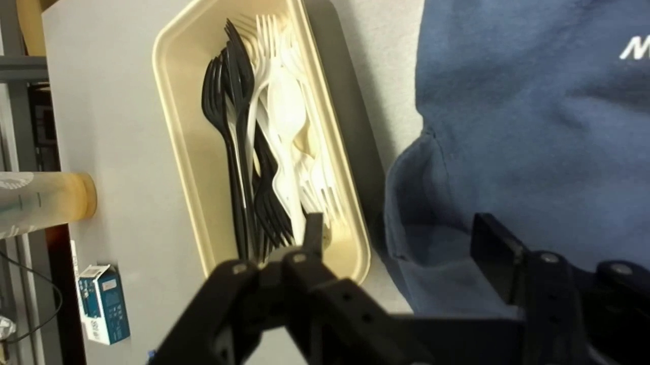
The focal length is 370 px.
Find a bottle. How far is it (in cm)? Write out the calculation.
Location: (51, 200)
Edges: (48, 172), (48, 227)
Apparent size = 227 - 172 = 55 px
Physical size ≈ 7.0 cm
Depth = focal length × physical size / apparent size = 370 × 7.0 / 55 = 47.1 cm
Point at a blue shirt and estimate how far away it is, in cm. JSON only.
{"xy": [508, 126], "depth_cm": 17.8}
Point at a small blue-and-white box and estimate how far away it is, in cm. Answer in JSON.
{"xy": [104, 304], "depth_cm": 46.4}
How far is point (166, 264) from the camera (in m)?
0.418
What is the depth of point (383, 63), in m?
0.241
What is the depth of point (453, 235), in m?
0.199
